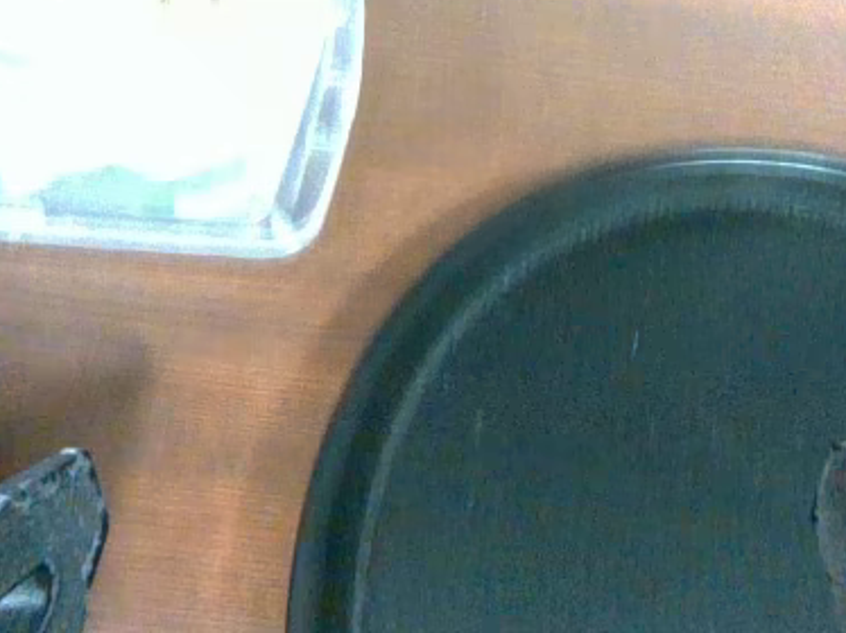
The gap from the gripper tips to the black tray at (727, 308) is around 0.220 meters.
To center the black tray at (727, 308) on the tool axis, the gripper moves 0.103 meters right and 0.083 meters down.
